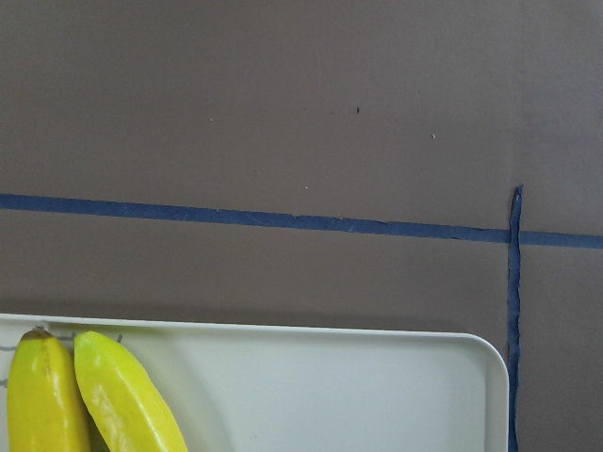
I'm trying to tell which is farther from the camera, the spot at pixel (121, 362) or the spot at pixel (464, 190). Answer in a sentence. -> Of the spot at pixel (121, 362) and the spot at pixel (464, 190), the more distant from the viewpoint is the spot at pixel (464, 190).
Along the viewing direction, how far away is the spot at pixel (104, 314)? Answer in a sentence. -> The estimated depth of the spot at pixel (104, 314) from the camera is 29.2 centimeters.
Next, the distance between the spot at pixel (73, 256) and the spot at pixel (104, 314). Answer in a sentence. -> The distance separating the spot at pixel (73, 256) and the spot at pixel (104, 314) is roughly 4.4 centimeters.
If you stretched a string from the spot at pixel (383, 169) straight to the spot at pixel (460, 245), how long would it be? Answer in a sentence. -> Between the spot at pixel (383, 169) and the spot at pixel (460, 245), the distance is 8.0 centimeters.
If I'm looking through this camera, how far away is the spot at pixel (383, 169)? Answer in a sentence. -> The spot at pixel (383, 169) appears at a camera distance of 32.3 centimeters.
